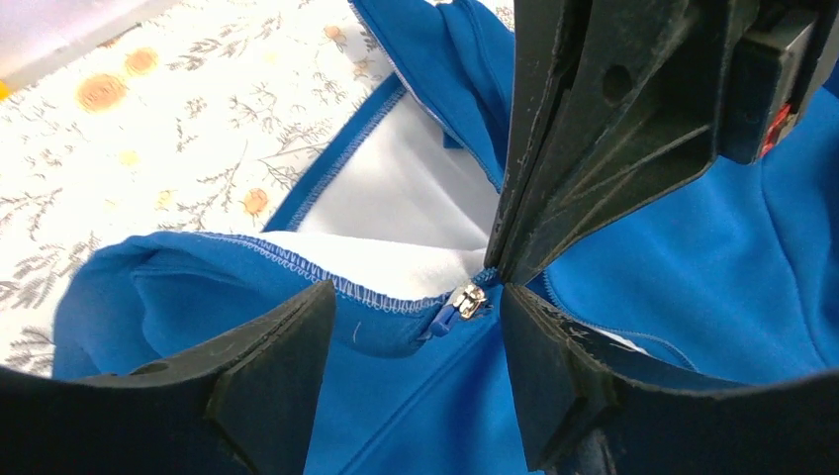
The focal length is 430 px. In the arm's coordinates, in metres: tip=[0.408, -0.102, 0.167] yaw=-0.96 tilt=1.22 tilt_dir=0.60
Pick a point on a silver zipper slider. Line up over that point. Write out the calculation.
Silver zipper slider: pixel (466, 301)
Spot straight below the gripper: (415, 296)
Offset right in the image ≈ 0.016 m
Offset up in the image ≈ -0.005 m
Image right, in the arm's axes = (cos(yaw), sin(yaw)) = (cos(-0.96), sin(-0.96)) = (0.574, -0.819)
Image up, in the arm's axes = (-sin(yaw), cos(yaw)) = (0.819, 0.574)
Move = offset right × image right + offset up × image up = 0.016 × (0.574, -0.819) + (-0.005) × (0.819, 0.574) = (0.005, -0.016) m
Target = tip + move = (0.408, -0.102) + (0.005, -0.016) = (0.413, -0.118) m
Length of the move = √(0.005² + (-0.016)²) = 0.017 m
Lined up already (within 0.02 m)? 0.017 < 0.02, so yes
